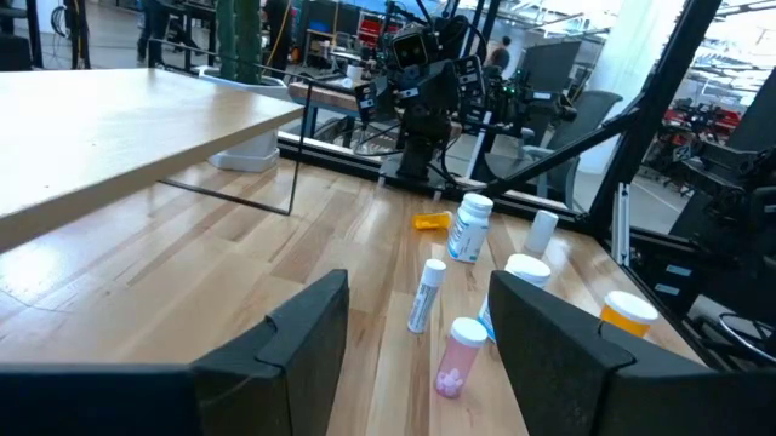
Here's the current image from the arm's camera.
Planning a pinch grasp on the white blue-labelled bottle at pixel (469, 228): how wide is it?
4.2 centimeters
What's the biggest dimension of the white blue-labelled bottle at pixel (469, 228)?
9.2 centimeters
depth of the pink vial
28.3 centimeters
How far back from the lens is the slim white tube-shaped bottle at pixel (432, 277)?
34.5 centimeters
